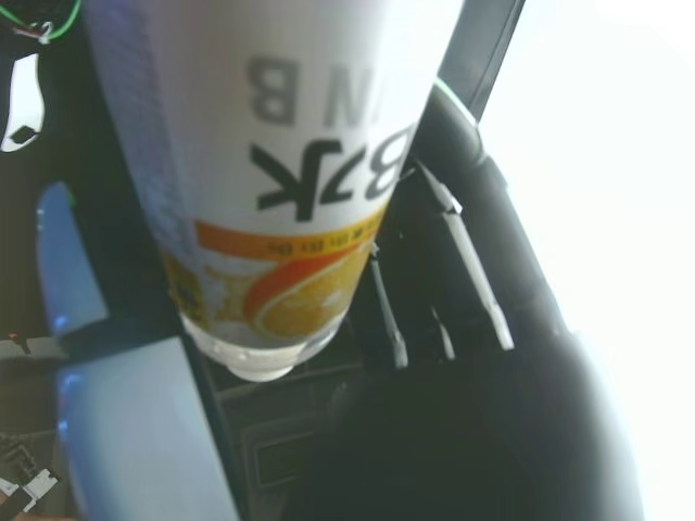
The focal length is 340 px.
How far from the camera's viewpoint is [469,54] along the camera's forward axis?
16.99 inches

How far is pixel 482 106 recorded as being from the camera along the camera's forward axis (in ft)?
1.48
